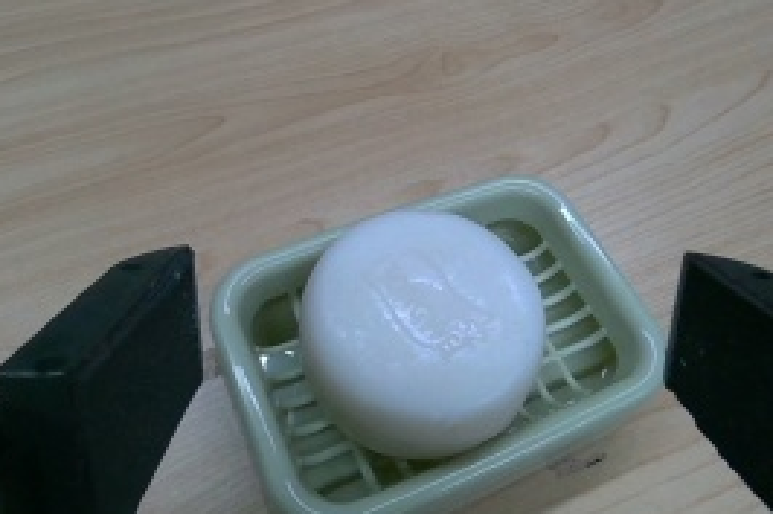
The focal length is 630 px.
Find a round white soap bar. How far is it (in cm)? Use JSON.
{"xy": [419, 315], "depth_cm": 15.9}
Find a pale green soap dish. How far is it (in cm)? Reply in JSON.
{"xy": [353, 498], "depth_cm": 16.3}
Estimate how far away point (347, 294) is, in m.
0.16
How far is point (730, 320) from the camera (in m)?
0.08
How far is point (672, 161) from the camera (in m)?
0.26
